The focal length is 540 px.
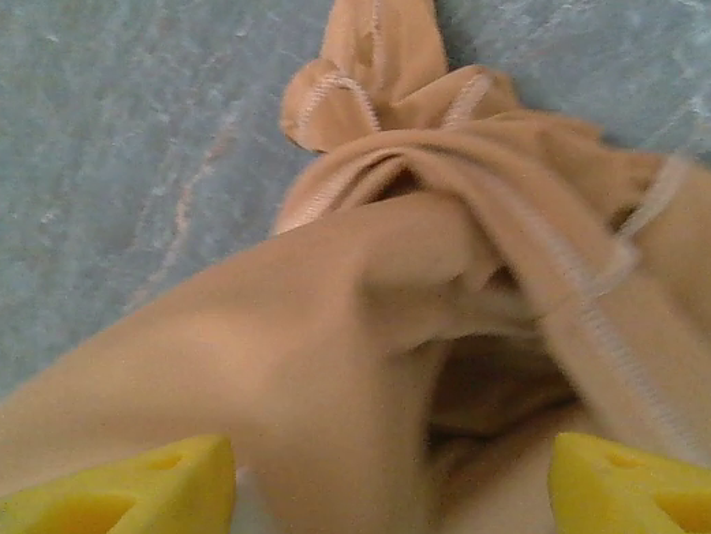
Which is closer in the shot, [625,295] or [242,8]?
[625,295]

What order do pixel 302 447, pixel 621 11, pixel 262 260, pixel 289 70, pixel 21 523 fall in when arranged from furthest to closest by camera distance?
pixel 289 70
pixel 621 11
pixel 262 260
pixel 302 447
pixel 21 523

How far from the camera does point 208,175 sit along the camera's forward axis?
0.34 metres

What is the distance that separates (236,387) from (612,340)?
0.10m

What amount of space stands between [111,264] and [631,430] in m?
0.38

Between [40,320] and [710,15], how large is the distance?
0.53m

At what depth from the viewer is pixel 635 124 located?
0.20m

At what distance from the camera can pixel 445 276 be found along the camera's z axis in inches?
5.50

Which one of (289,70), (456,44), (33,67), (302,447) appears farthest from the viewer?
(33,67)

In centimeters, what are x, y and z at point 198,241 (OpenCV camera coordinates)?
(-10.0, -1.7, 34.9)

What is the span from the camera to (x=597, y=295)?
5.54 inches

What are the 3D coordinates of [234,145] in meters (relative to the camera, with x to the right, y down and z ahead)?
(-0.071, -0.072, 0.319)

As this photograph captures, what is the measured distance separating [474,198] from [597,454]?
81 millimetres

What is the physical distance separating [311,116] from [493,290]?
0.407 feet

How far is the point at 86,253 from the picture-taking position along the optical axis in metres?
0.43

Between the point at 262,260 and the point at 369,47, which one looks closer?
the point at 262,260

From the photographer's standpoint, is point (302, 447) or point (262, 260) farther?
point (262, 260)

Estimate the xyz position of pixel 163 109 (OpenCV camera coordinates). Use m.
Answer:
(-0.124, -0.102, 0.351)

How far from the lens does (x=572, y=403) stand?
0.18m

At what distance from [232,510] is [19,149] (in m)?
0.47

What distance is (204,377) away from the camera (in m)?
0.11

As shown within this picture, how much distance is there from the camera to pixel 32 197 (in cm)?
46.4

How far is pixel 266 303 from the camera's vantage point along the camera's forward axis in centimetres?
12.0
